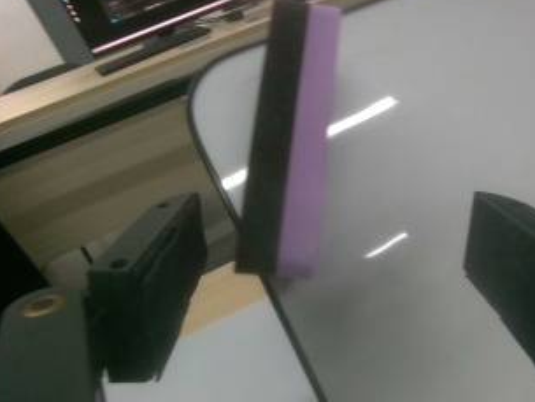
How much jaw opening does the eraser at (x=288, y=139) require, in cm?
2.7 centimeters.
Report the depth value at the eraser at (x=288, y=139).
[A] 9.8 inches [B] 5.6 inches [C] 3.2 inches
B
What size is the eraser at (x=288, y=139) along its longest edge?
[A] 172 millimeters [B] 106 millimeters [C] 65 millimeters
B
